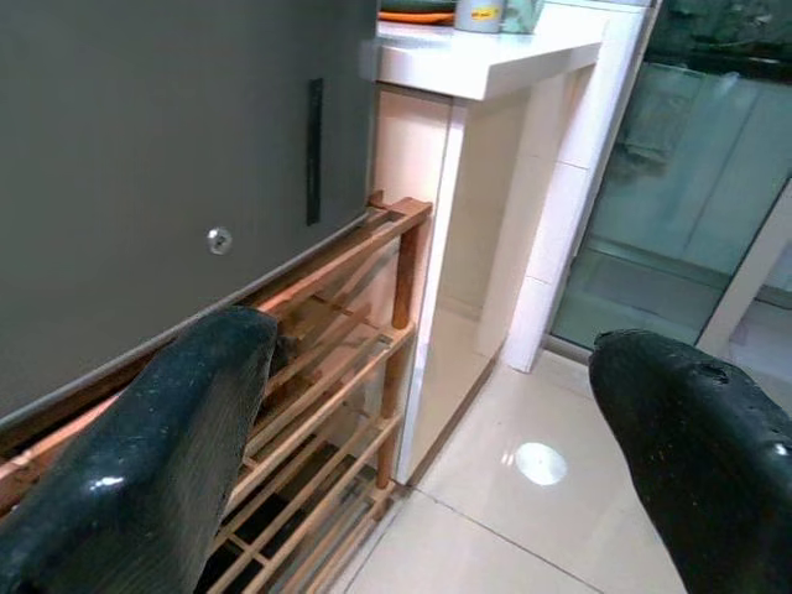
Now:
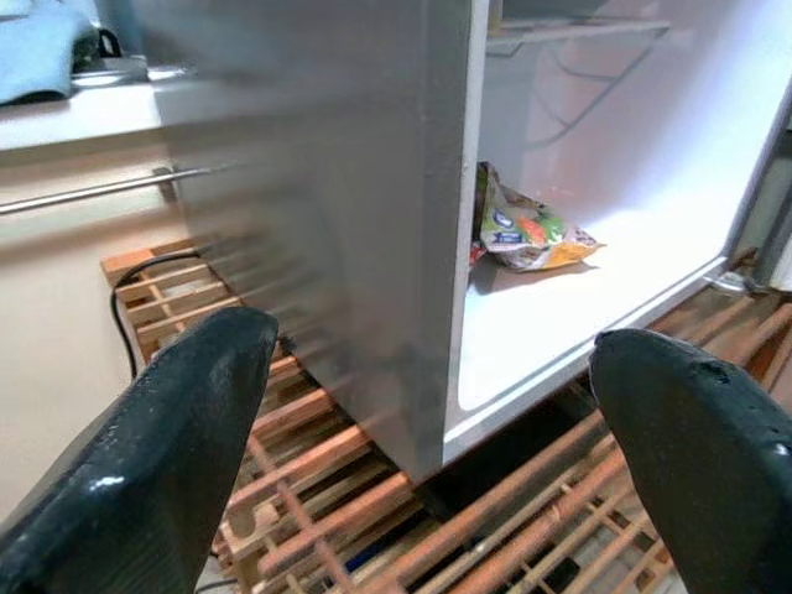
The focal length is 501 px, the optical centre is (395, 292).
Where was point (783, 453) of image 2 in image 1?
on the gripper
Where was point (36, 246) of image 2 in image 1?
out of view
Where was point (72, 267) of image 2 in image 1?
out of view
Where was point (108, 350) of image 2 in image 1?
out of view
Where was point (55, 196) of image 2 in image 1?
out of view
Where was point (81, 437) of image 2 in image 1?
on the gripper
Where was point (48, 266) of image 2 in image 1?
out of view
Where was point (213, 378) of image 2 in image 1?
on the gripper
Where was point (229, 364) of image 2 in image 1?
on the gripper
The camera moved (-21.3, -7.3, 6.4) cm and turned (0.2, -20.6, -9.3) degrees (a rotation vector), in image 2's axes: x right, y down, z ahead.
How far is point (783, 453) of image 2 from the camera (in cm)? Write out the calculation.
In image 1: it moves with the camera, so can't triangulate
Depth ≈ 6.0 cm
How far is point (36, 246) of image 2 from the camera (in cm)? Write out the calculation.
In image 1: out of view, so can't triangulate
Depth ≈ 44.1 cm
